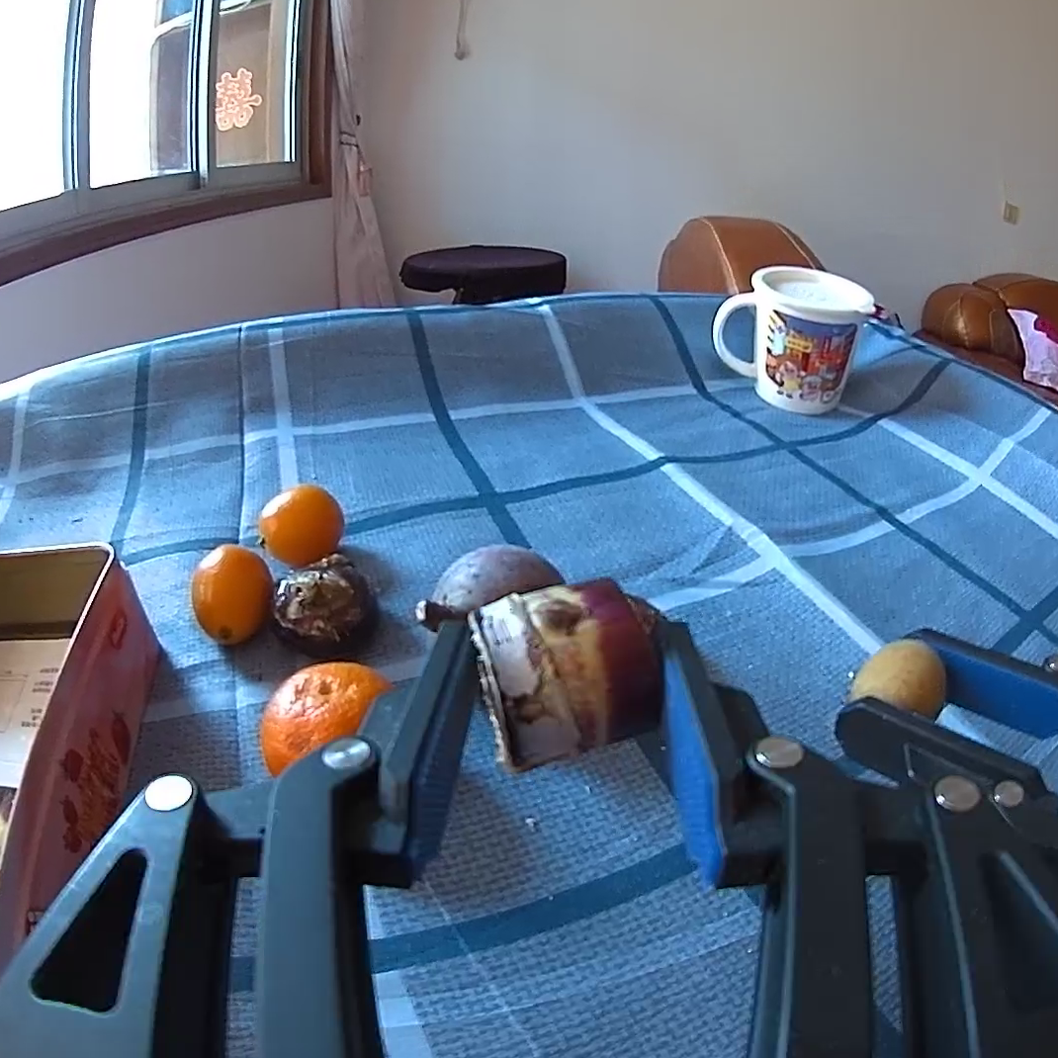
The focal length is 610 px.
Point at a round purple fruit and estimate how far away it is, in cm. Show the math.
Pixel: (497, 576)
Edge pixels: (427, 596), (544, 558)
Apparent span = √((544 - 427)² + (596 - 558)²) = 123 px
True span ≈ 4.1 cm
Depth = focal length × true span / apparent span = 610 × 4.1 / 123 = 20.3 cm
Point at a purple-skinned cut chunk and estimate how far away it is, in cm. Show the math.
Pixel: (572, 675)
Edge pixels: (482, 689), (656, 652)
Apparent span = √((656 - 482)² + (689 - 652)²) = 178 px
True span ≈ 3.2 cm
Depth = focal length × true span / apparent span = 610 × 3.2 / 178 = 11.0 cm
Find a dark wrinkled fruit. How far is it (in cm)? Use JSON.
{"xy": [321, 613], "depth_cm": 20.4}
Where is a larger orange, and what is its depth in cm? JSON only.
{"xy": [319, 712], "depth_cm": 14.9}
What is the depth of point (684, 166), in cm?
217.1
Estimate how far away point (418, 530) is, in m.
0.288
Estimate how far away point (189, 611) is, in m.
0.222
